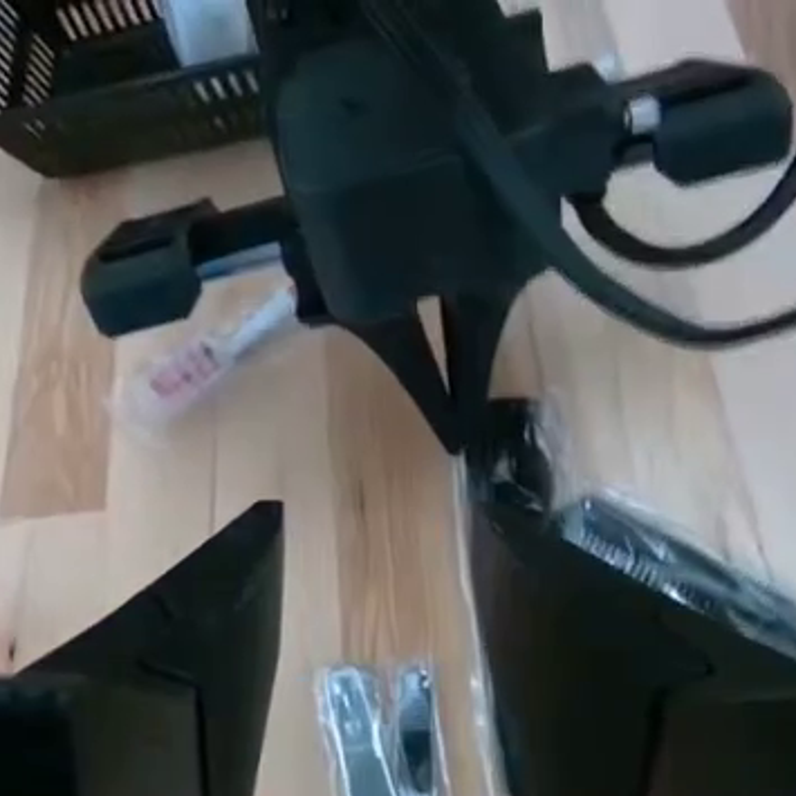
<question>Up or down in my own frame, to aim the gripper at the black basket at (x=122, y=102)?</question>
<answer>up</answer>
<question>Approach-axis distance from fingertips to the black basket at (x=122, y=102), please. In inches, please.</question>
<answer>8.7</answer>
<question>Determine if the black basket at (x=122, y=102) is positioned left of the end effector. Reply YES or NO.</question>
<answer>YES.</answer>
